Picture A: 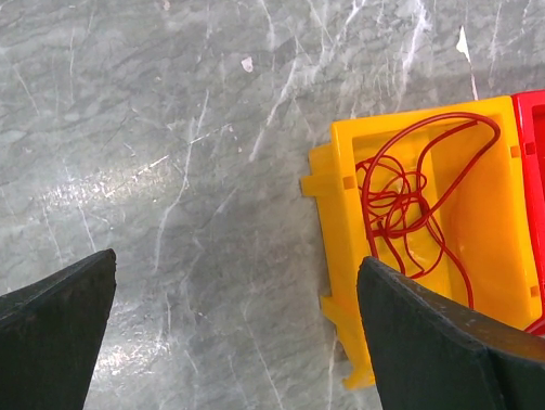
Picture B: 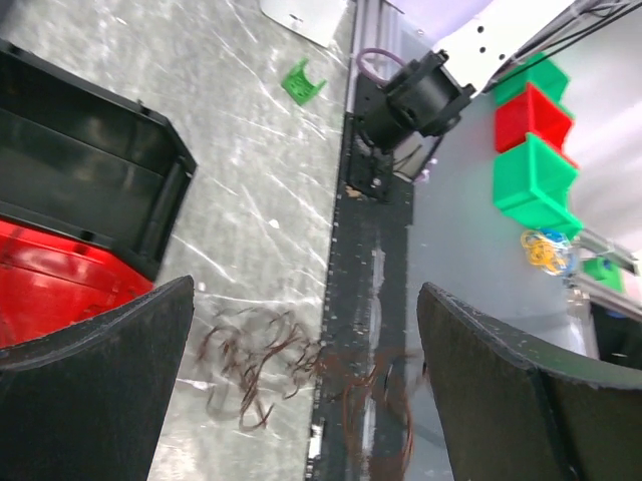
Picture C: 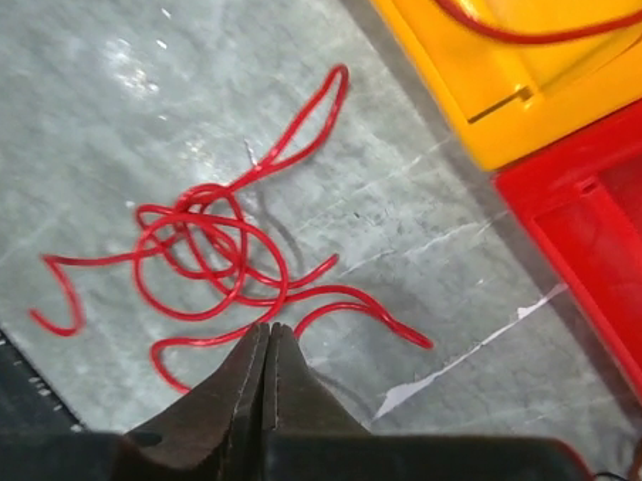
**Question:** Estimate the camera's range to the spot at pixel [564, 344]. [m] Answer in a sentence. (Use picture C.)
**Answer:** It's 0.203 m away.

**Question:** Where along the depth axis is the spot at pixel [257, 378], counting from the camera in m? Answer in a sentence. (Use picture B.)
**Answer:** The depth is 0.374 m.

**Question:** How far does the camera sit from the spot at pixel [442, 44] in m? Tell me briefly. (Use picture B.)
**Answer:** Looks like 0.412 m.

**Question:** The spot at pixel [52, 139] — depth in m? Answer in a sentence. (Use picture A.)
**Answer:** The depth is 0.276 m.

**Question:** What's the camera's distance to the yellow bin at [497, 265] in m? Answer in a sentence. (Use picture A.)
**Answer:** I'd estimate 0.288 m.

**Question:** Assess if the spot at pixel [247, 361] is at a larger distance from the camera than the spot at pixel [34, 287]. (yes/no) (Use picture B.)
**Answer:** yes

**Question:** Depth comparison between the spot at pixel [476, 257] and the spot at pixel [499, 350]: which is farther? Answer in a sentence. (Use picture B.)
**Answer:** My answer is the spot at pixel [476, 257].

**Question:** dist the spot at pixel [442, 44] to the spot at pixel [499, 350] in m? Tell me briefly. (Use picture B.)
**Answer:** Estimated: 0.414 m.

